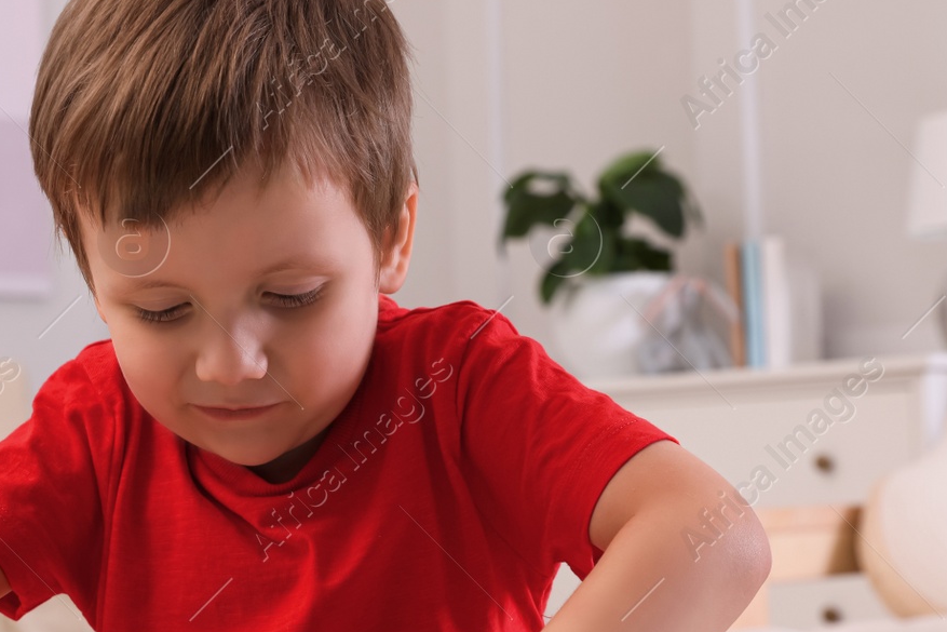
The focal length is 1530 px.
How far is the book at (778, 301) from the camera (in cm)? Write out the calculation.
Endpoints: (773, 235), (780, 367)
Physical size ≈ 25.2 cm
Apparent size = √((780 − 773)² + (367 − 235)²) = 132 px
Depth = focal length × physical size ÷ apparent size = 1530 × 25.2 ÷ 132 = 292.1 cm
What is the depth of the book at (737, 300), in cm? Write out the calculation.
Endpoints: (731, 242), (737, 367)
Physical size ≈ 24.5 cm
Apparent size = √((737 − 731)² + (367 − 242)²) = 125 px
Depth = focal length × physical size ÷ apparent size = 1530 × 24.5 ÷ 125 = 299.9 cm
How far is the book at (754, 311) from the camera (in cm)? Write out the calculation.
Endpoints: (749, 240), (755, 367)
Physical size ≈ 24.5 cm
Apparent size = √((755 − 749)² + (367 − 240)²) = 127 px
Depth = focal length × physical size ÷ apparent size = 1530 × 24.5 ÷ 127 = 295.2 cm
